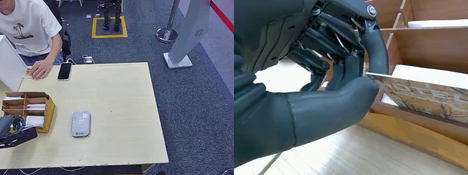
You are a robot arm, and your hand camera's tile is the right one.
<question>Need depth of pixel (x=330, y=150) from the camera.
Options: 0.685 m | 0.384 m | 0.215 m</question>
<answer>0.215 m</answer>
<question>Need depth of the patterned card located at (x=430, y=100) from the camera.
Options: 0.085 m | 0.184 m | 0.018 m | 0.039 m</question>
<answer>0.085 m</answer>
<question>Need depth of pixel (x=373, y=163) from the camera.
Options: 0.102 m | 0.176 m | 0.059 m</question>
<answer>0.176 m</answer>
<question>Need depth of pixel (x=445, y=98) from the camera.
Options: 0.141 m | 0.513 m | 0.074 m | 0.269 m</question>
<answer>0.074 m</answer>
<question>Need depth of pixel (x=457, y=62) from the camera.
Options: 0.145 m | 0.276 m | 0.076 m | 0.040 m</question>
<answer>0.145 m</answer>
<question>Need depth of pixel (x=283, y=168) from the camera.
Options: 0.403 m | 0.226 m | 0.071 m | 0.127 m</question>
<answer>0.226 m</answer>
